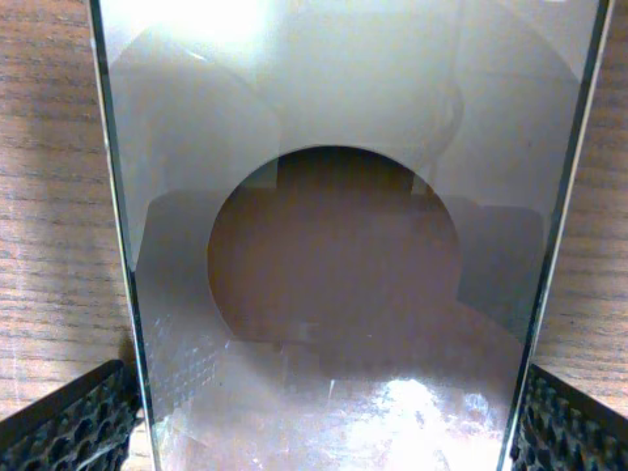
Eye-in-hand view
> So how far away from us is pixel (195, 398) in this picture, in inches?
3.6 in
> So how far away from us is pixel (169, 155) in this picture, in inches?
3.0 in
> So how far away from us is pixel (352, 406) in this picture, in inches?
3.6 in
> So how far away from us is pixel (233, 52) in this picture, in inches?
2.7 in
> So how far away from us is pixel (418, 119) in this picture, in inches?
2.8 in
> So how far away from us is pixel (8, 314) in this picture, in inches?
3.7 in
